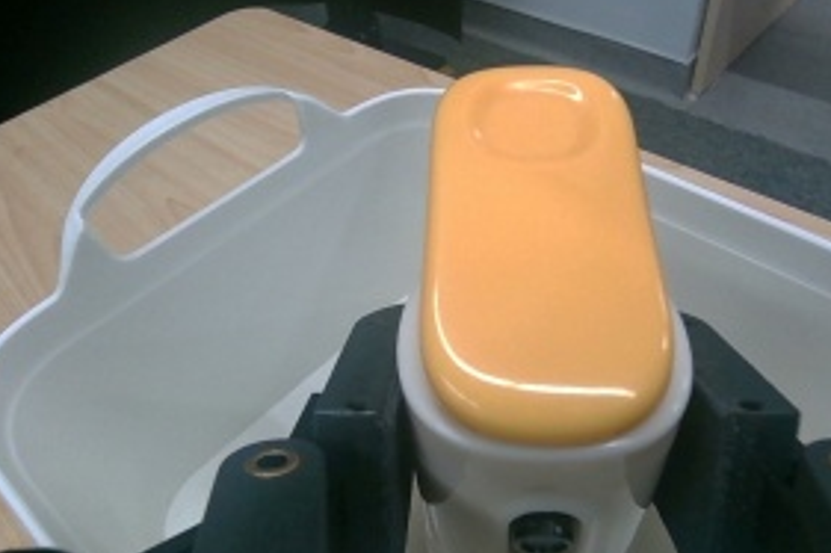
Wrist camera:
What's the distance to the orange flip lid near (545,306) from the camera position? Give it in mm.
around 72 millimeters
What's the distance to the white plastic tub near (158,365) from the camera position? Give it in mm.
around 200 millimeters
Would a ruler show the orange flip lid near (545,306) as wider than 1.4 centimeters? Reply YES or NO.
YES
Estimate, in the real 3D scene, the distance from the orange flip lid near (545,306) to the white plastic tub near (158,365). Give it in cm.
around 16.7 centimeters
